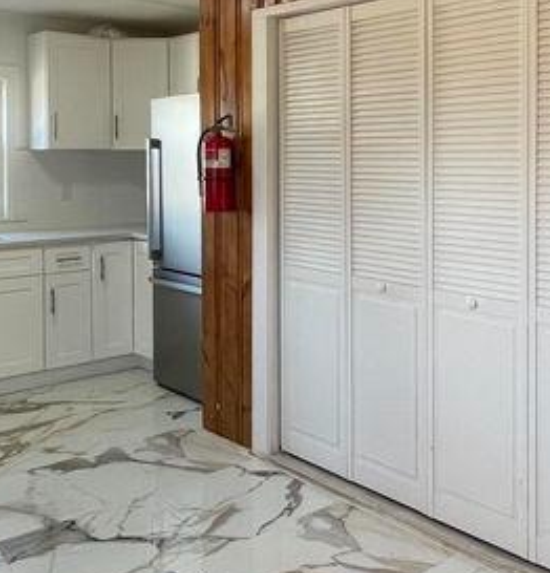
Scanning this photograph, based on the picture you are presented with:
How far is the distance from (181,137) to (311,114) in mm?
1329

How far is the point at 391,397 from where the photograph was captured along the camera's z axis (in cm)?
344

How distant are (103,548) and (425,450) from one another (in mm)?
1255

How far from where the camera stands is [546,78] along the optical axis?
2.65 m

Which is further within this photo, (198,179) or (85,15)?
(85,15)

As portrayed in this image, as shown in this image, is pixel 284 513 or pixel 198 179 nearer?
pixel 284 513

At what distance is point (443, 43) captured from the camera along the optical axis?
3047mm

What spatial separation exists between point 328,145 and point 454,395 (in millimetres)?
1258

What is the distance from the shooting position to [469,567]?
290cm

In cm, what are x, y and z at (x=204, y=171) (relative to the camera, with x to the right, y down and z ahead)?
(-32, -55, 419)

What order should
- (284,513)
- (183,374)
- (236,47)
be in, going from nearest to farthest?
(284,513) < (236,47) < (183,374)

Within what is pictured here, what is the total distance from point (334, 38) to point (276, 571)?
2157 mm

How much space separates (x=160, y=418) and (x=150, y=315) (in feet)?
3.83

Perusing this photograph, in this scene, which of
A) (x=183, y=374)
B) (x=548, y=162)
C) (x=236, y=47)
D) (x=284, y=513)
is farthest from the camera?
(x=183, y=374)

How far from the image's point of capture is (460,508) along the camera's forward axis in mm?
3125

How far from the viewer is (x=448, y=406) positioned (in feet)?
10.3

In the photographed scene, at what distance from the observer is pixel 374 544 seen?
10.3 ft

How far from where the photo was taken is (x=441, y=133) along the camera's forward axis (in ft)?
10.1

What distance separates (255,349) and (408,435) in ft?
3.47

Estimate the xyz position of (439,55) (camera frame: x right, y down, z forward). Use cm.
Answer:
(61, -85, 307)

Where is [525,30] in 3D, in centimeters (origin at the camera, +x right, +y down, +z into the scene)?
(82, -84, 270)

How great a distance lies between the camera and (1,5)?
578 cm

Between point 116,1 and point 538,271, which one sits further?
point 116,1
